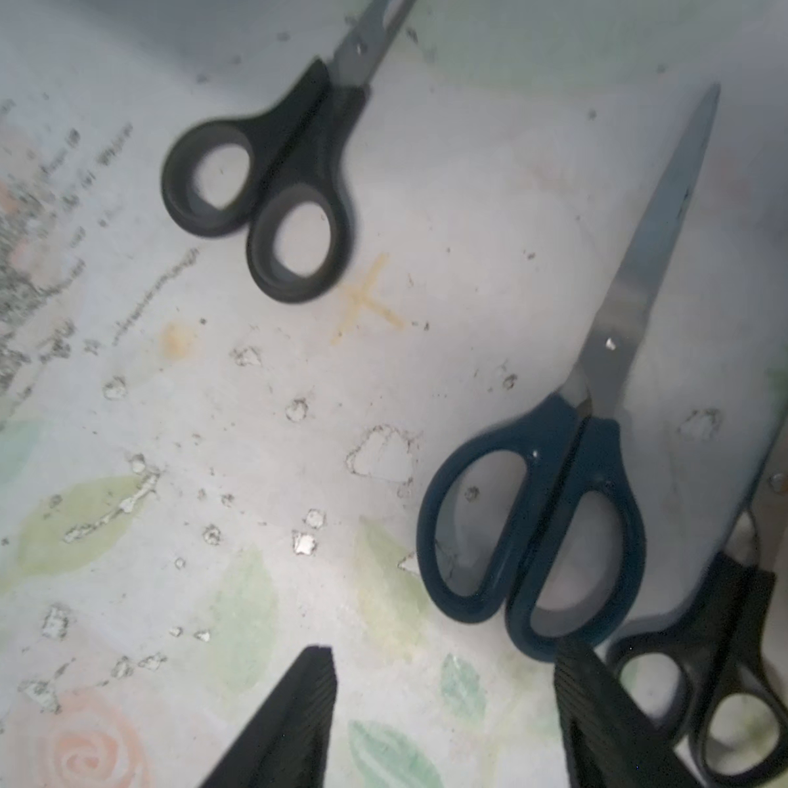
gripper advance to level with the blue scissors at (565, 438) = 56 millimetres
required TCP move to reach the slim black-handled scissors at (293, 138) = left 46 millimetres; up 96 millimetres; forward 99 millimetres
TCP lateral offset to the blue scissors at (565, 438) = right 40 millimetres
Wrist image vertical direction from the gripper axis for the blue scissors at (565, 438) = up
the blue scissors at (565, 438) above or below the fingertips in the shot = above
